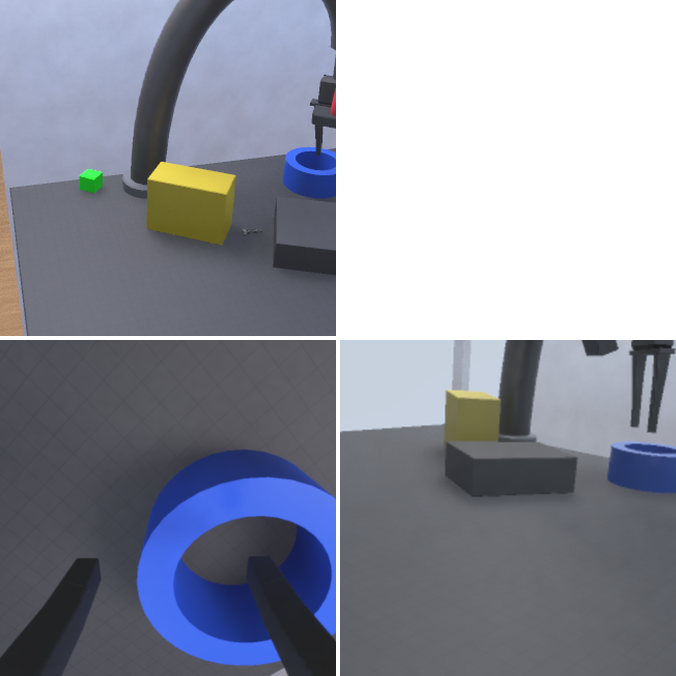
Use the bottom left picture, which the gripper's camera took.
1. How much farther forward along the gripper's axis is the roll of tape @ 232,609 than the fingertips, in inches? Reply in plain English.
The forward offset of the roll of tape @ 232,609 from the gripper's fingertips along the gripper's axis is 2.2 inches.
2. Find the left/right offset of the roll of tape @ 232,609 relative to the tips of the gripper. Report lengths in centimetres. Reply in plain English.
The left/right displacement of the roll of tape @ 232,609 relative to the tool tip is 3.6 centimetres to the right.
